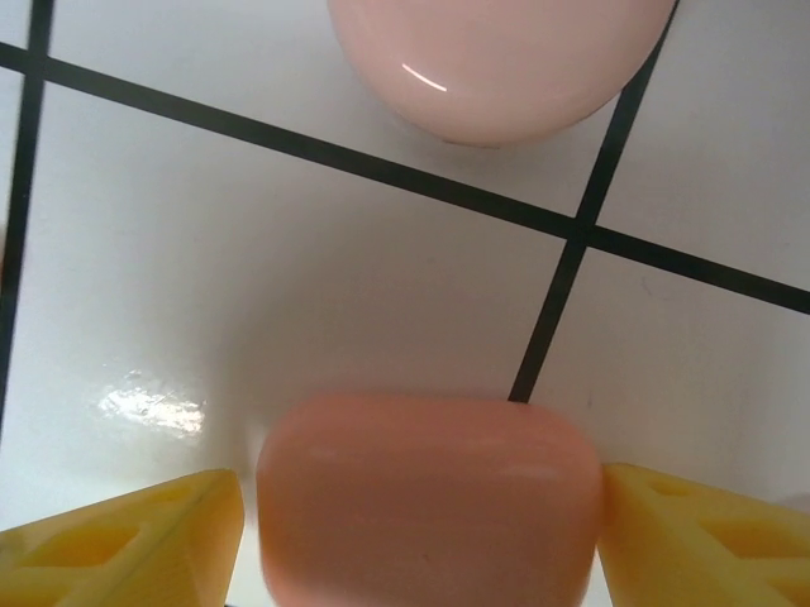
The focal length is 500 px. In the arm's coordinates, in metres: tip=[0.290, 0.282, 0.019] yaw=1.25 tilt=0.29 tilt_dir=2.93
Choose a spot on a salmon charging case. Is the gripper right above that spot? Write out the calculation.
Salmon charging case: at (424, 486)
Where the gripper would land: (415, 493)
Offset right in the picture ≈ 0.002 m
Offset up in the picture ≈ 0.007 m
Picture right, in the arm's axes = (cos(yaw), sin(yaw)) = (cos(1.25), sin(1.25)) = (0.315, 0.949)
Picture up, in the arm's axes = (-sin(yaw), cos(yaw)) = (-0.949, 0.315)
Move = offset right × picture right + offset up × picture up = 0.002 × (0.315, 0.949) + 0.007 × (-0.949, 0.315) = (-0.006, 0.004) m
Target = tip + move = (0.290, 0.282) + (-0.006, 0.004) = (0.284, 0.286) m
Length of the move = √((-0.006)² + 0.004²) = 0.007 m
Lined up (within 0.02 m)? 0.007 < 0.02, so yes
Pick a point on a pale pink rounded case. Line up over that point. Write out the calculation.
Pale pink rounded case: at (500, 65)
Where the gripper would land: (415, 493)
Offset right in the picture ≈ 0.014 m
Offset up in the picture ≈ 0.070 m
Picture right, in the arm's axes = (cos(yaw), sin(yaw)) = (cos(1.25), sin(1.25)) = (0.315, 0.949)
Picture up, in the arm's axes = (-sin(yaw), cos(yaw)) = (-0.949, 0.315)
Move = offset right × picture right + offset up × picture up = 0.014 × (0.315, 0.949) + 0.070 × (-0.949, 0.315) = (-0.062, 0.035) m
Target = tip + move = (0.290, 0.282) + (-0.062, 0.035) = (0.228, 0.317) m
Length of the move = √((-0.062)² + 0.035²) = 0.071 m
Lined up before the move (within 0.02 m)? 0.071 ≥ 0.02, so no
